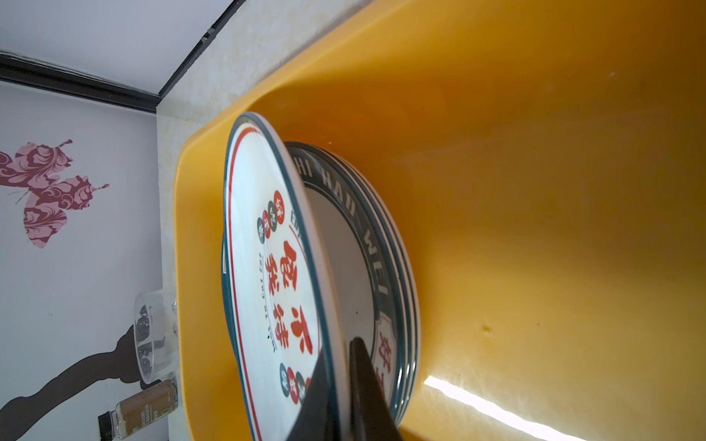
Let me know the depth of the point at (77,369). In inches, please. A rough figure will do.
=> The point at (77,369) sits about 18 inches away.
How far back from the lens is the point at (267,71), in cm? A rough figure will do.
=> About 25 centimeters.
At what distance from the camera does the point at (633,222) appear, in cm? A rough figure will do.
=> It's roughly 10 centimeters from the lens.
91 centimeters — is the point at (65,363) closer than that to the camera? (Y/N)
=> Y
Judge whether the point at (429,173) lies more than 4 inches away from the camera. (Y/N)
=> Y
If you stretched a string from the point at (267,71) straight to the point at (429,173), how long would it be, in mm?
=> approx 203 millimeters
